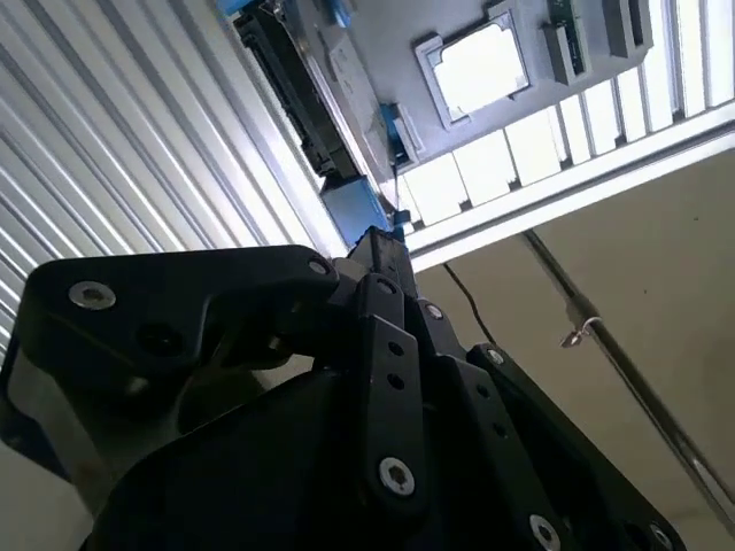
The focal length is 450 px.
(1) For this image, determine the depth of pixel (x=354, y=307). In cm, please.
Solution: 10.6 cm
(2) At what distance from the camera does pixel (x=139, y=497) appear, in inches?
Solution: 2.1 in
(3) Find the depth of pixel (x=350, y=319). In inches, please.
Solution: 4.0 in
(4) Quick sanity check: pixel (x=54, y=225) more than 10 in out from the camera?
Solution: Yep
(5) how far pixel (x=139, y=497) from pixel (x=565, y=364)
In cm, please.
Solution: 161.0 cm
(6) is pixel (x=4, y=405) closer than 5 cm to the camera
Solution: Nope
